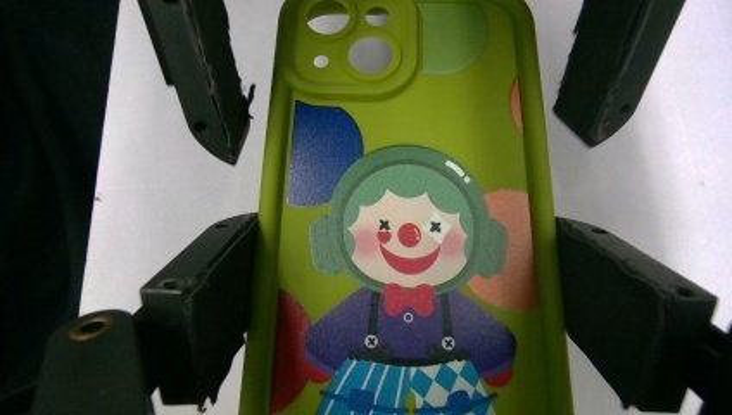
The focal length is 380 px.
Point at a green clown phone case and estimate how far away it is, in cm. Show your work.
Location: (408, 313)
Edges: (261, 207), (551, 207)
Size in the image = 551 - 261 = 290 px
Real size ≈ 6.3 cm
Distance = focal length × real size / size in the image = 380 × 6.3 / 290 = 8.3 cm
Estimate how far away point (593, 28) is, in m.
0.096
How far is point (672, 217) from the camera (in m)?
0.157
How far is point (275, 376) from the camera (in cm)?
7.5
